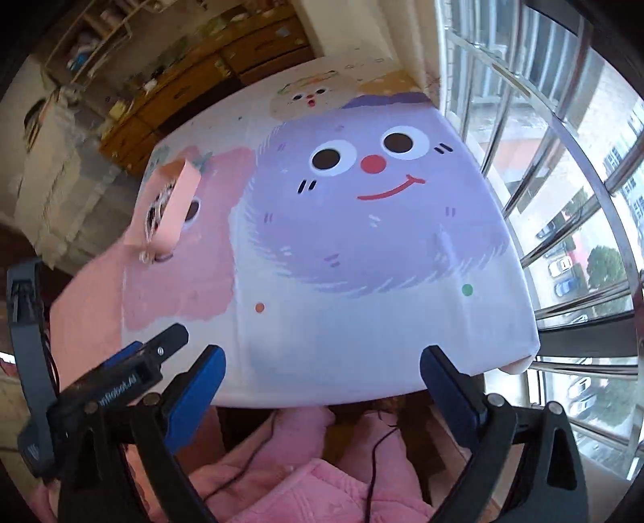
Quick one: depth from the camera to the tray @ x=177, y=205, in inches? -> 14 inches.
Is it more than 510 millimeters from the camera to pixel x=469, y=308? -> No.
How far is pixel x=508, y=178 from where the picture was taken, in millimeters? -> 427 millimeters.
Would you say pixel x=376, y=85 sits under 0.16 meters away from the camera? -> No.
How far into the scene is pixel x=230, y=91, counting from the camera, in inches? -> 31 inches.
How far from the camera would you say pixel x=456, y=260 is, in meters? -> 0.23 meters.
